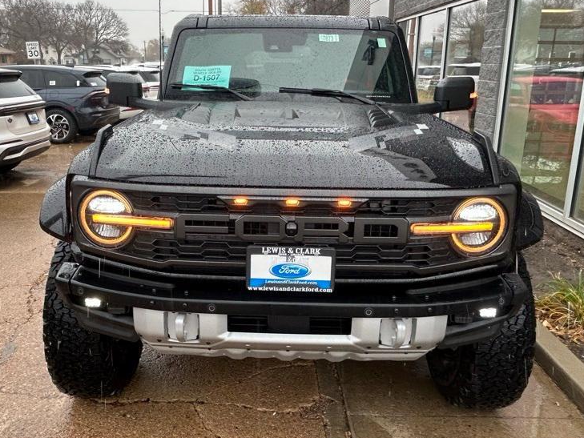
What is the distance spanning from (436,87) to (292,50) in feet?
3.07

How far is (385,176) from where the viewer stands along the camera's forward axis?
2.12m

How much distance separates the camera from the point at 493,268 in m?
2.27

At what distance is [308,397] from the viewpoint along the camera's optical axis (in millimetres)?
2916

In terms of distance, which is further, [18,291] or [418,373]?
[18,291]

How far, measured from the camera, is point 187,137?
93.1 inches

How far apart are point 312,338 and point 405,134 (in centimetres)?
101

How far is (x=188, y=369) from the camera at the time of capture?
314 centimetres

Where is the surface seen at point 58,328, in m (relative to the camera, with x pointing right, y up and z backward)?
(-1.04, -0.49, -2.48)

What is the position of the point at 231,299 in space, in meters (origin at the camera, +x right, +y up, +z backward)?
(-0.23, -0.30, -2.11)

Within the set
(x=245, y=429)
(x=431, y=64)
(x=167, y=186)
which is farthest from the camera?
(x=431, y=64)

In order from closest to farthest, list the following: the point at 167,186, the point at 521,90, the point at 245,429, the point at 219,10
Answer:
the point at 167,186 < the point at 245,429 < the point at 521,90 < the point at 219,10

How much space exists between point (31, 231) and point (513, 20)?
5.80m

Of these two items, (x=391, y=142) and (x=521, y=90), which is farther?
(x=521, y=90)

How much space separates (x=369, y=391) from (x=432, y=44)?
8391mm

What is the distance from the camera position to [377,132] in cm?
255

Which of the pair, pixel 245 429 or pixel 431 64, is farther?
pixel 431 64

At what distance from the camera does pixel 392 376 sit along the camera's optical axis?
3143mm

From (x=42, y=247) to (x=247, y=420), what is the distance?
10.9 ft

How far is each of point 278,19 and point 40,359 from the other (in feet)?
8.29

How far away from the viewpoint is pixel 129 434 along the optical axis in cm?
255

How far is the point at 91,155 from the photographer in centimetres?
224

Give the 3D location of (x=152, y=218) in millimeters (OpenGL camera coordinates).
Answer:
(-521, 3, -2100)
